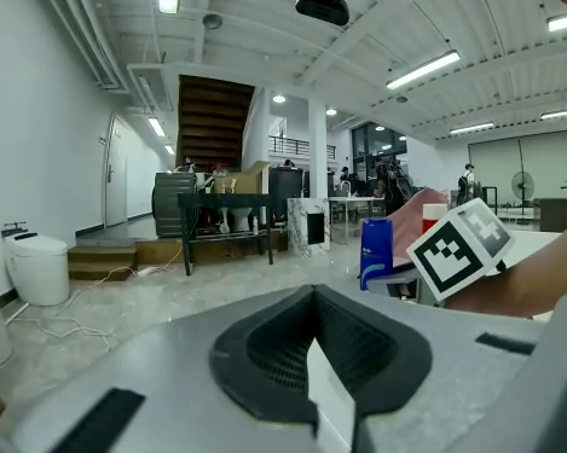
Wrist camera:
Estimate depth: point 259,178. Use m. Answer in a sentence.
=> That's 2.8 m.
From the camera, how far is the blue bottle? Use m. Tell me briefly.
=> Roughly 0.3 m from the viewpoint.
